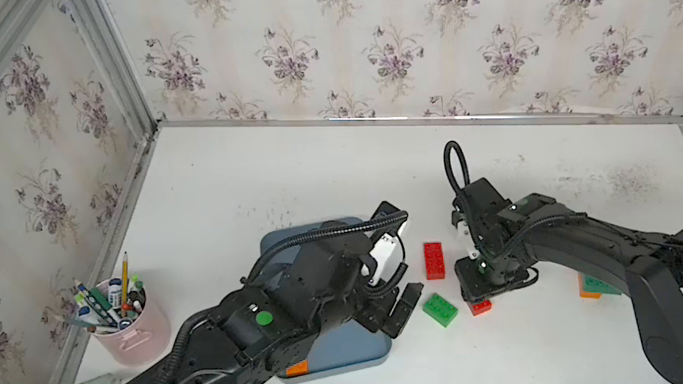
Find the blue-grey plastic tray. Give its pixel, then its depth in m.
(344, 344), 0.911 m
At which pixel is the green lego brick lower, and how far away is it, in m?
(436, 307), 0.944 m
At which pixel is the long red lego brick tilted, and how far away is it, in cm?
(434, 257), 100.7 cm
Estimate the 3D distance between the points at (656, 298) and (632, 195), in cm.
64.0
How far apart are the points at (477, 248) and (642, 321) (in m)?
0.251
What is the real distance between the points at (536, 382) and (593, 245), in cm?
36.9
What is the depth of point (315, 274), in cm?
55.7
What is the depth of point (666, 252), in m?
0.566
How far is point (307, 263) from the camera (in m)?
0.561
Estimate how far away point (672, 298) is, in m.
0.526
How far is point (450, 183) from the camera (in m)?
0.822
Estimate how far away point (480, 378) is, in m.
0.891
